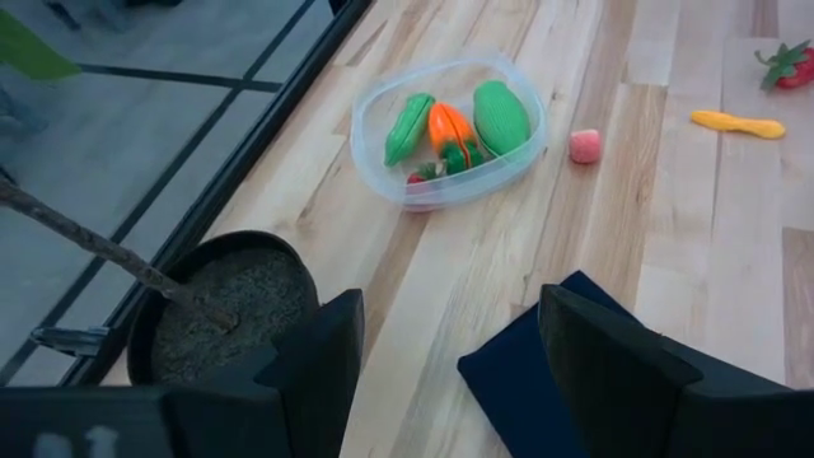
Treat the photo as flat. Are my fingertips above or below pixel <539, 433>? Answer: above
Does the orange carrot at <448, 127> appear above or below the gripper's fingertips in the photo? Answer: above
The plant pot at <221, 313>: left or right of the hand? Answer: left
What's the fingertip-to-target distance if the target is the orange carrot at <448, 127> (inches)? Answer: 11.4 inches
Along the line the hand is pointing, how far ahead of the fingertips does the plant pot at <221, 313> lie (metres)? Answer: 0.124 metres
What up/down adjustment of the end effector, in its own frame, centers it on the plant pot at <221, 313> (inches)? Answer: 3.0 inches down
